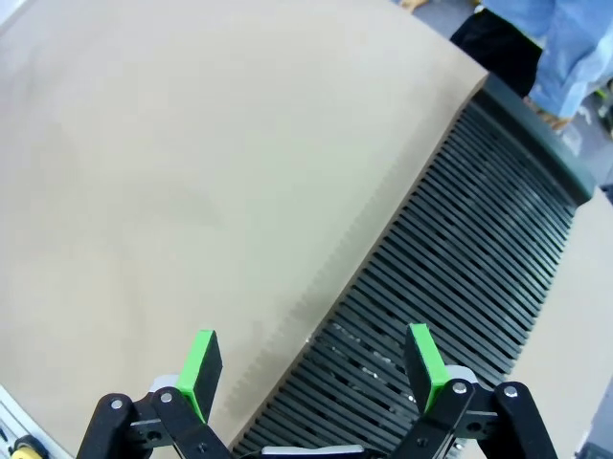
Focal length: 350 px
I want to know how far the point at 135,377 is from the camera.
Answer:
about 245 mm
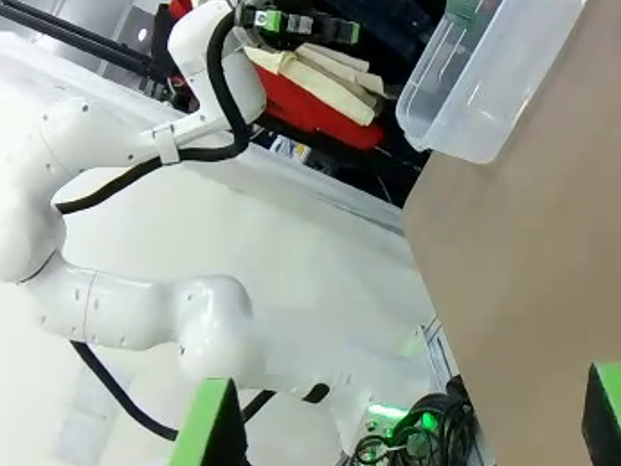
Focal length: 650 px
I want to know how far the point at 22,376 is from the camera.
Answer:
about 2219 mm
